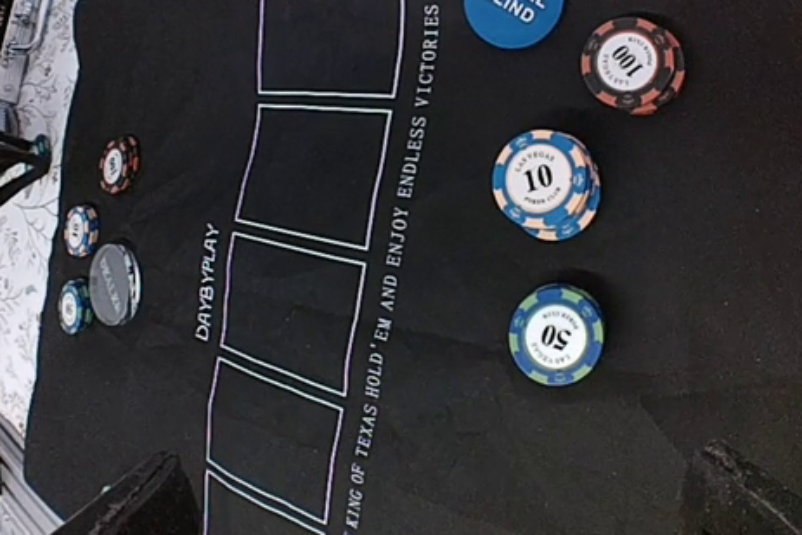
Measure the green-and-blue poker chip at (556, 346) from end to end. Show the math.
Actual span ~ 4.1 cm
Opposite edges: (556, 284), (556, 385)
Span in pixels = 385 - 284 = 101 px
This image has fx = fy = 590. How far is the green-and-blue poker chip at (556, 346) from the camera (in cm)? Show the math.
Distance from the camera = focal length * actual span / span in pixels = 590 * 4.1 / 101 = 24.0 cm
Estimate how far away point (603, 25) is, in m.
0.239
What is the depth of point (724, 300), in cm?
21.0
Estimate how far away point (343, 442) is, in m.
0.282
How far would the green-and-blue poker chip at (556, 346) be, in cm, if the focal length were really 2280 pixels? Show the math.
Distance from the camera = focal length * actual span / span in pixels = 2280 * 4.1 / 101 = 92.6 cm
